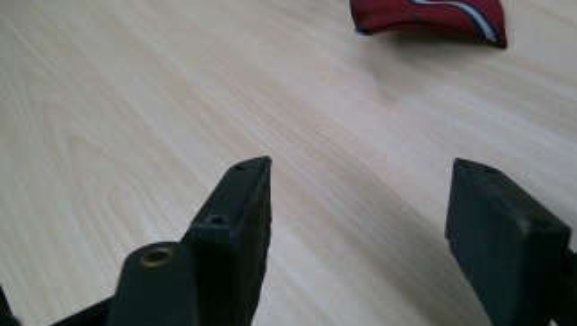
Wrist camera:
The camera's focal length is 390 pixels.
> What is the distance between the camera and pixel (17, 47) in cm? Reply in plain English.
I'd estimate 29.4 centimeters.
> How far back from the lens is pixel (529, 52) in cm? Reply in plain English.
About 14.2 centimeters.
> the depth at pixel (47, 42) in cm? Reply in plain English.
Roughly 28.1 centimeters.
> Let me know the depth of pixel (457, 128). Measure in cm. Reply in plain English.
The depth is 14.3 centimeters.
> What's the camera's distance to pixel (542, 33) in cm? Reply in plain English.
I'd estimate 14.3 centimeters.
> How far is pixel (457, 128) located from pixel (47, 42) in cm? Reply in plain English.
27.7 centimeters or so.
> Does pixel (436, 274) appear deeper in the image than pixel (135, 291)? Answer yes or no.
yes
